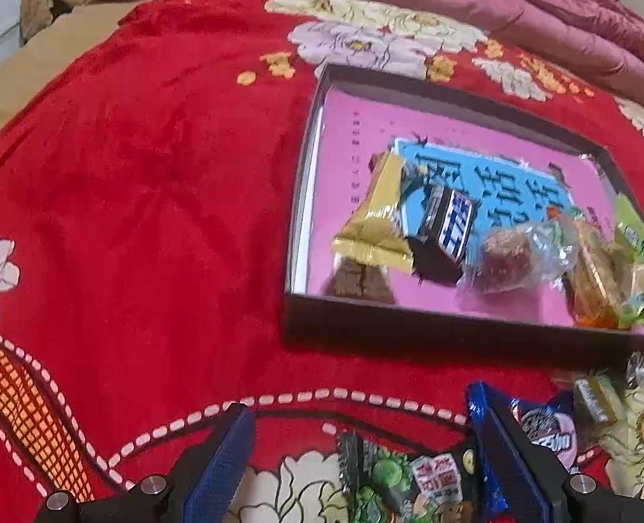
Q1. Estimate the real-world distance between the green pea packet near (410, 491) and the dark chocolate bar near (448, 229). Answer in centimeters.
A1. Best guess: 13.9cm.

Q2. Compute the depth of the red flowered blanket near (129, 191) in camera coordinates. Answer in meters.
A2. I'd say 0.217m.

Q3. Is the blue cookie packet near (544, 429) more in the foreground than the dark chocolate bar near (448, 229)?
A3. Yes.

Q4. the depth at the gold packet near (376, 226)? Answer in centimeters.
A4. It's about 17.6cm away.

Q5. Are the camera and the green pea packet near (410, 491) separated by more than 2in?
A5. Yes.

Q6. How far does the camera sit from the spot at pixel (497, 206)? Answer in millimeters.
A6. It's about 248mm away.

